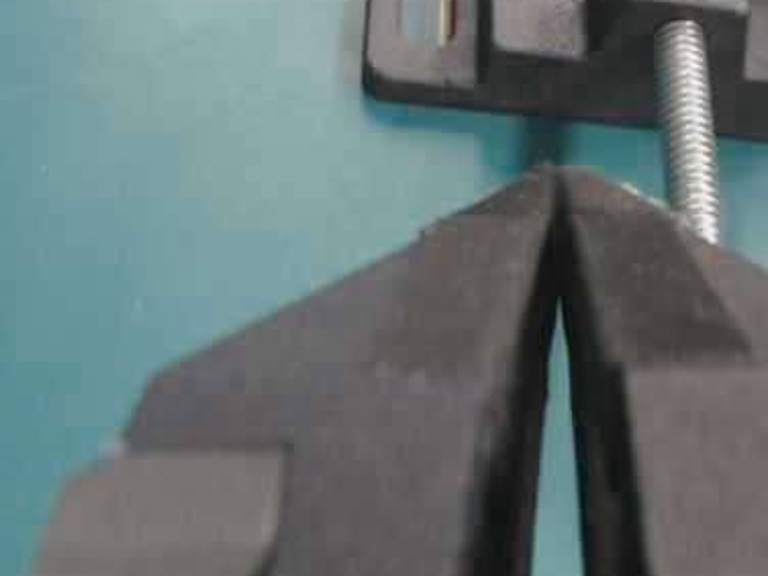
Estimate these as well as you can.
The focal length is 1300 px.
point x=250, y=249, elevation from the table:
0.0 cm
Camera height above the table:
28.5 cm
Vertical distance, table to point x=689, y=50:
5.1 cm
